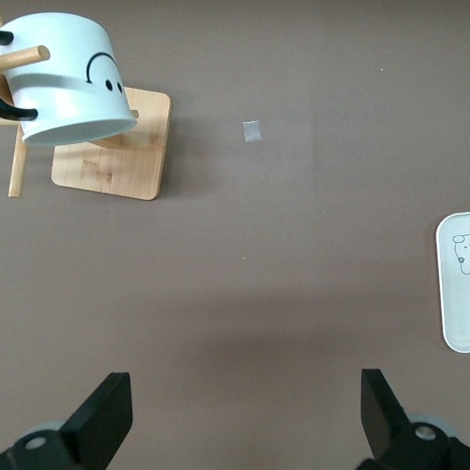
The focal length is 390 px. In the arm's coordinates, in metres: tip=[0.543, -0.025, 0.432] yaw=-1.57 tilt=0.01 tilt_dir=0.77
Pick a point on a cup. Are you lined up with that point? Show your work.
Cup: at (70, 99)
Spot straight below the gripper: (268, 249)
Offset right in the picture ≈ -0.145 m
Offset up in the picture ≈ 0.156 m
Picture right, in the arm's axes = (cos(yaw), sin(yaw)) = (cos(-1.57), sin(-1.57)) = (0.001, -1.000)
Picture up, in the arm's axes = (-sin(yaw), cos(yaw)) = (1.000, 0.001)
Move = offset right × picture right + offset up × picture up = -0.145 × (0.001, -1.000) + 0.156 × (1.000, 0.001) = (0.156, 0.145) m
Target = tip + move = (0.543, -0.025) + (0.156, 0.145) = (0.699, 0.120) m
Length of the move = √(0.156² + 0.145²) = 0.213 m
Lined up (within 0.02 m)? 0.213 ≥ 0.02, so no
